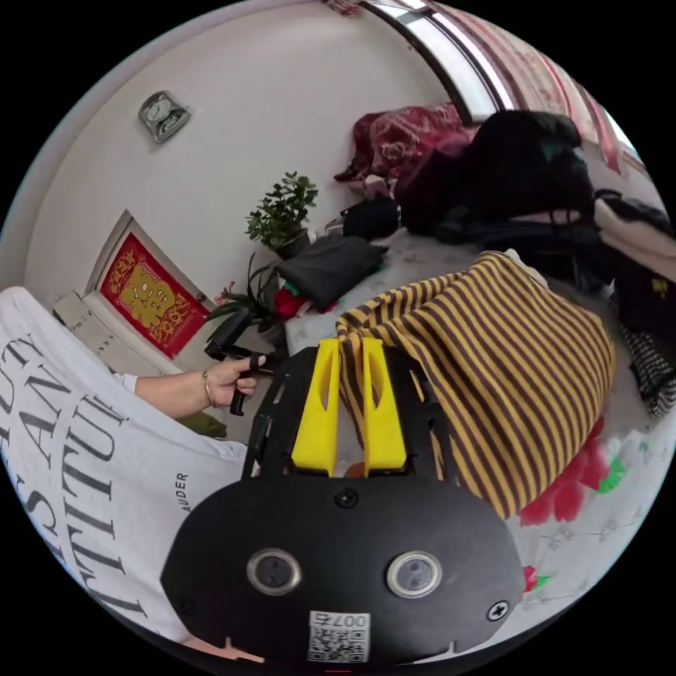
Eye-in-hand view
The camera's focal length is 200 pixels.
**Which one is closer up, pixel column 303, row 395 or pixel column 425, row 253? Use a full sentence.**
In the depth comparison of pixel column 303, row 395 and pixel column 425, row 253, the closer one is pixel column 303, row 395.

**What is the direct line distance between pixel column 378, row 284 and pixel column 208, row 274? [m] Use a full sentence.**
As the crow flies, pixel column 378, row 284 to pixel column 208, row 274 is 0.909 m.

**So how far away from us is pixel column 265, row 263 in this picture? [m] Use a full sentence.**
The depth of pixel column 265, row 263 is 0.955 m.

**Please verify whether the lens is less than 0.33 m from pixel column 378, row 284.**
no

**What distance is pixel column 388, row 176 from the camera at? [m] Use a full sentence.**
From where the picture was taken, pixel column 388, row 176 is about 0.711 m away.

